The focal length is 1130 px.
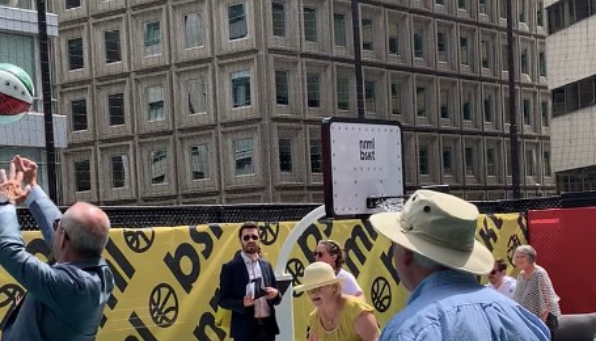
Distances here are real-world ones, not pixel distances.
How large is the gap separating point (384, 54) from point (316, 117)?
7.05 metres

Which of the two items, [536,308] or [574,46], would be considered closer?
[536,308]

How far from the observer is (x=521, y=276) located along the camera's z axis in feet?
44.1

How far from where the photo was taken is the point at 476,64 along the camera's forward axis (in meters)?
66.2

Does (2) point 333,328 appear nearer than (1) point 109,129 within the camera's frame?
Yes

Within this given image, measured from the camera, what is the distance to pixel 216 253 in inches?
578

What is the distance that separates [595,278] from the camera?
20530 mm

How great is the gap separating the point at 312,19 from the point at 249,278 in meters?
45.5

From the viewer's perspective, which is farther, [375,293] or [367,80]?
[367,80]

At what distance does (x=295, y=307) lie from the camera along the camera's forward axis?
16.2 m

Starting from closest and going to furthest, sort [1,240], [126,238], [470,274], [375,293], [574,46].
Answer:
[470,274]
[1,240]
[126,238]
[375,293]
[574,46]

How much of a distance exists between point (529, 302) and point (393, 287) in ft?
17.8

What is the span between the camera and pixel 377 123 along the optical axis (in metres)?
14.8

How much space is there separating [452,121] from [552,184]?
35.3 feet

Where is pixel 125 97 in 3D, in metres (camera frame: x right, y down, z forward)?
(-8.71, -3.67, 57.00)

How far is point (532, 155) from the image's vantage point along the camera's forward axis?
228ft

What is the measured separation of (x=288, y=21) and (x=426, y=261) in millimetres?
51619

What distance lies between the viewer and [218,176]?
2119 inches

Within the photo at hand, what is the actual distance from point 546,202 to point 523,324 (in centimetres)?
1976

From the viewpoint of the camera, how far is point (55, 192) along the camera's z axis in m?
18.1

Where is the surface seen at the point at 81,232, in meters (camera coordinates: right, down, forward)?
(-0.90, 0.26, 4.65)

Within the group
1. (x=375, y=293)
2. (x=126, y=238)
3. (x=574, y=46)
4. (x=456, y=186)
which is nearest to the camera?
(x=126, y=238)

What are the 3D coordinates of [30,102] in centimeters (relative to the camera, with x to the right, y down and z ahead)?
(-188, -48, 789)
